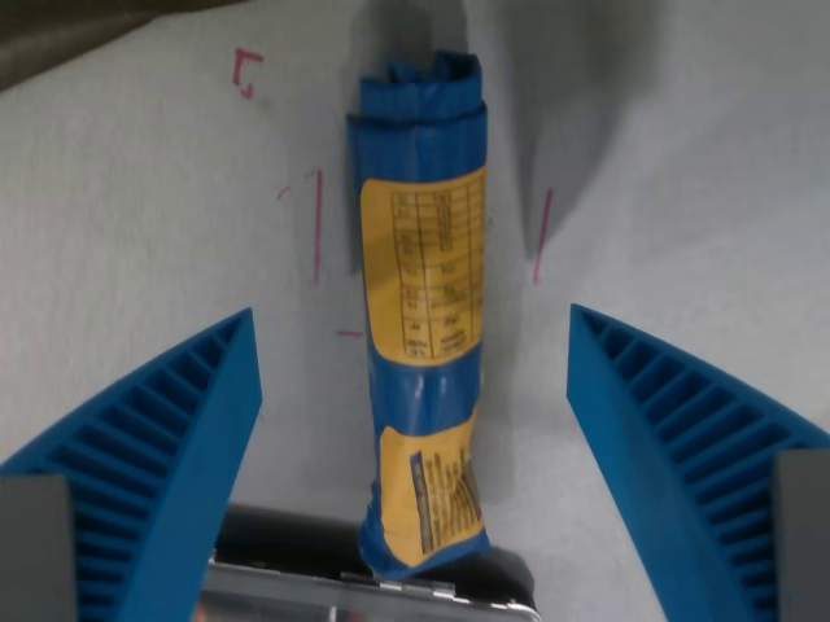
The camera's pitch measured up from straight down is 24°.
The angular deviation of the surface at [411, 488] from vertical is 77°.
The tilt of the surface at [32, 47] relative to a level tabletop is 33°.
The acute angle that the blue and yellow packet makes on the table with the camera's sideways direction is 87°.
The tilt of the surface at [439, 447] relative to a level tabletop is 13°.
